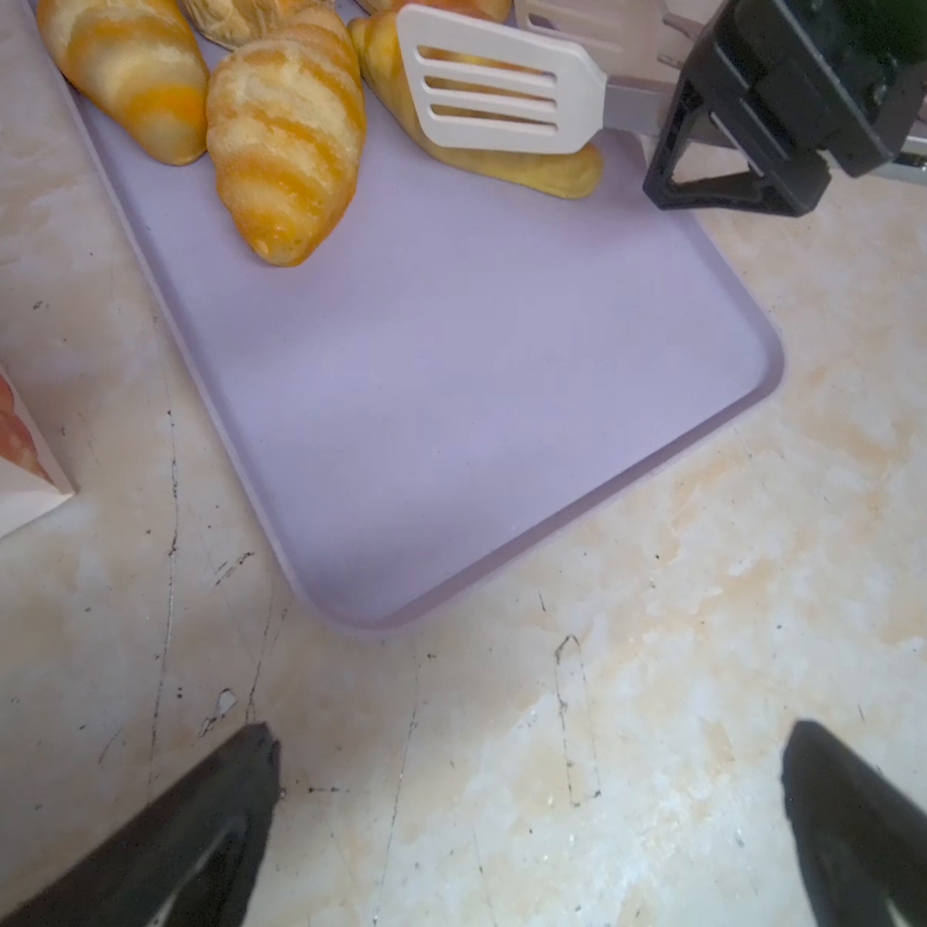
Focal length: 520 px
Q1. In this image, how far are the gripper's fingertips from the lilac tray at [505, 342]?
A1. 19.3 cm.

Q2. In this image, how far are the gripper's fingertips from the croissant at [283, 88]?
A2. 26.0 cm.

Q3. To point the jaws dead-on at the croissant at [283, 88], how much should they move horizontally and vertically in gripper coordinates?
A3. Left by 10.3 cm, then up by 12.0 cm.

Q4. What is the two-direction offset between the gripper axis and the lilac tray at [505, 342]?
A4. Left by 0.9 cm, then up by 2.0 cm.

